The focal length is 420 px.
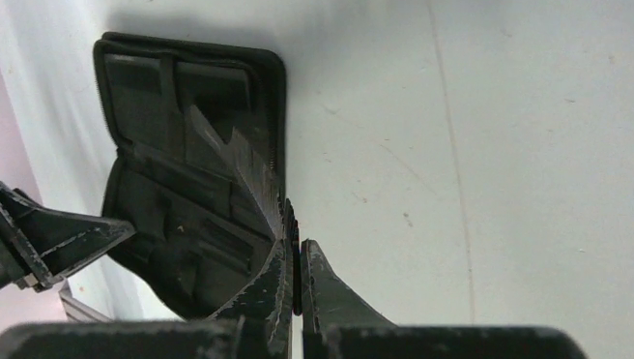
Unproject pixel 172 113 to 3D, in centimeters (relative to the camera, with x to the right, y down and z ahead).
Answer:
(-10.5, -4.7, 29.9)

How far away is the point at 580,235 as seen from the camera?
165 mm

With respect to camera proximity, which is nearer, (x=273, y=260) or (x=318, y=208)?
(x=273, y=260)

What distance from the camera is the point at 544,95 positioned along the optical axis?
0.531 ft

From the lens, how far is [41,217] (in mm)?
332

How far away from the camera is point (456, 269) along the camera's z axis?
0.669 feet

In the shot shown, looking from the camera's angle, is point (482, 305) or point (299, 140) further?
point (299, 140)

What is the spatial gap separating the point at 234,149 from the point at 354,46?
0.102 meters

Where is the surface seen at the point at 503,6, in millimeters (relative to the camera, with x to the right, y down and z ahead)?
(71, -66, 164)

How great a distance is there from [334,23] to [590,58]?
114mm

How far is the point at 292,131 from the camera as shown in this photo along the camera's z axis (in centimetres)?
25.1

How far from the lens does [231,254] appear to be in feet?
0.987

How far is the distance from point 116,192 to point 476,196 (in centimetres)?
32.3

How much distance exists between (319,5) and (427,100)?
76 mm

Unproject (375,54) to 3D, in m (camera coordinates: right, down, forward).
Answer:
(0.028, -0.059, 0.203)

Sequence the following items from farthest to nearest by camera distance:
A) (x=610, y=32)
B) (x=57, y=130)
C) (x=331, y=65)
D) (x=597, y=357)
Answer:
1. (x=57, y=130)
2. (x=331, y=65)
3. (x=597, y=357)
4. (x=610, y=32)

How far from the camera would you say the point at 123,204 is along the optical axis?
0.377 meters

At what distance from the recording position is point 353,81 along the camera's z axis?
0.706 ft

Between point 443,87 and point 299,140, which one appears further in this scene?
point 299,140

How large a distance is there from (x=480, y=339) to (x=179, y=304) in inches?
13.65

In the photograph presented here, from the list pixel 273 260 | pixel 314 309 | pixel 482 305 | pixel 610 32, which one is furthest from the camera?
pixel 482 305

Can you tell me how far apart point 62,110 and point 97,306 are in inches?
11.57

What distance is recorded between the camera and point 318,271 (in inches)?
4.28
